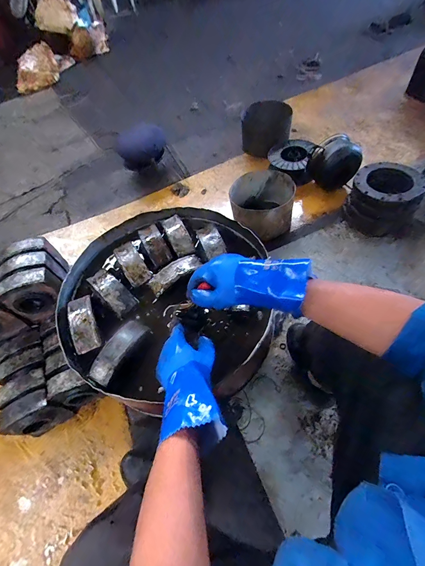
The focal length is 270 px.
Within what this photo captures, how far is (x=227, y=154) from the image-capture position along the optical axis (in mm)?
1823

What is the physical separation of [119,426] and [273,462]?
1.718ft

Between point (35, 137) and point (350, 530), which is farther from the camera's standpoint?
point (35, 137)

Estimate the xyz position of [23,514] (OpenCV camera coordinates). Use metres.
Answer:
(-0.586, 0.718, 0.844)

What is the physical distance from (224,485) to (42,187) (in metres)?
1.84

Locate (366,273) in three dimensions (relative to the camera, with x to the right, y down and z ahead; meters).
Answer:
(0.670, -0.040, 1.182)

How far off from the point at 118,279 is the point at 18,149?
2.21 meters

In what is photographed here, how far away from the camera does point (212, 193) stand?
1.56 metres

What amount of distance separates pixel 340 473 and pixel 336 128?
225.6cm

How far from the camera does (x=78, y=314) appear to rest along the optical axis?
68.4 cm

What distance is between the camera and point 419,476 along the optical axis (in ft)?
1.13

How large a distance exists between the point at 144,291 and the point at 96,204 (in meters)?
1.17

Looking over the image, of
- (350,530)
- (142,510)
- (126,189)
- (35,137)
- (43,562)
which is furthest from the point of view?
(35,137)

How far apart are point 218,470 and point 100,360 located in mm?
488

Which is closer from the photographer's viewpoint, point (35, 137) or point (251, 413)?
point (251, 413)

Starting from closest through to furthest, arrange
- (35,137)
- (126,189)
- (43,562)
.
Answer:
(43,562), (126,189), (35,137)

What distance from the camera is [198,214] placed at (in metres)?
0.87

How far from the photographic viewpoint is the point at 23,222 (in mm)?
1594

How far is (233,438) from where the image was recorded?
84.2cm

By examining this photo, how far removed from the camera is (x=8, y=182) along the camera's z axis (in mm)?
1814

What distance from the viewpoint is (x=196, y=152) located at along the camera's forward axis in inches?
70.26

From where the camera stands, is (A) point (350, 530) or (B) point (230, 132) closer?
(A) point (350, 530)

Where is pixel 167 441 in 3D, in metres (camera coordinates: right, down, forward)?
(-0.061, 0.213, 0.366)
